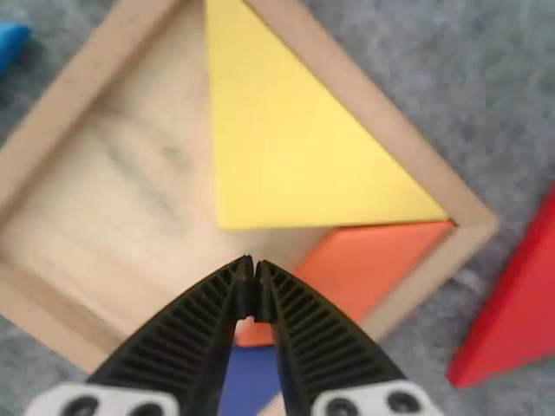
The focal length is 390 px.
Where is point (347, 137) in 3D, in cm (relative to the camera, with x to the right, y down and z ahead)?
(2.1, -1.9, 11.3)

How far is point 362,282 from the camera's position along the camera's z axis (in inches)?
4.87

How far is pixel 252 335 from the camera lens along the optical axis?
0.404 feet

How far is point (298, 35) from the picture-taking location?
0.107 meters

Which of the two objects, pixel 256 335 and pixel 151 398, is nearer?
pixel 151 398

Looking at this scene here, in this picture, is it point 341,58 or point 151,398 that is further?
point 341,58

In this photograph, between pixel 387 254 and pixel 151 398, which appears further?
pixel 387 254

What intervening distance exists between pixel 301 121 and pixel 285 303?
0.166 feet

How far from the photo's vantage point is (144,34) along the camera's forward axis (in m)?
0.105

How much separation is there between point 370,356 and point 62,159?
0.327 feet

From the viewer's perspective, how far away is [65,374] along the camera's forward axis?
134 millimetres

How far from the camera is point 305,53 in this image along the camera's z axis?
4.25 inches

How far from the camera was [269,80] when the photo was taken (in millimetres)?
109

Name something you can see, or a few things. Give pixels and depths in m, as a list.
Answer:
- tray [70,87]: 0.107 m
- yellow triangle [286,147]: 0.113 m

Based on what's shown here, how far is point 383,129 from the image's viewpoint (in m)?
0.114

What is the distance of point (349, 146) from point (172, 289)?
0.071 m

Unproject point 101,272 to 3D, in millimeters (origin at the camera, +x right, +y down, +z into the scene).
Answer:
(-54, 22, 124)

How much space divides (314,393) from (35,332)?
0.093m
